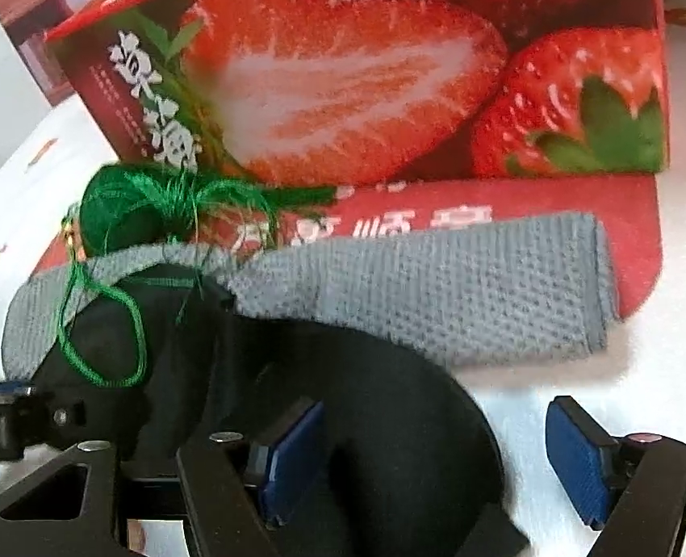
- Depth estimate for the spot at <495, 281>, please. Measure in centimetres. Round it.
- 19 centimetres
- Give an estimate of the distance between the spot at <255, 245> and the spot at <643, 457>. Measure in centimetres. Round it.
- 24 centimetres
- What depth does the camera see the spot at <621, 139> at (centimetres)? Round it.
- 22 centimetres
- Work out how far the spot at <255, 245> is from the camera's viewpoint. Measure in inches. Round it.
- 12 inches
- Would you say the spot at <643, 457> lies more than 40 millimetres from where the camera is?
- yes
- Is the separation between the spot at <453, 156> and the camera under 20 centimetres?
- no
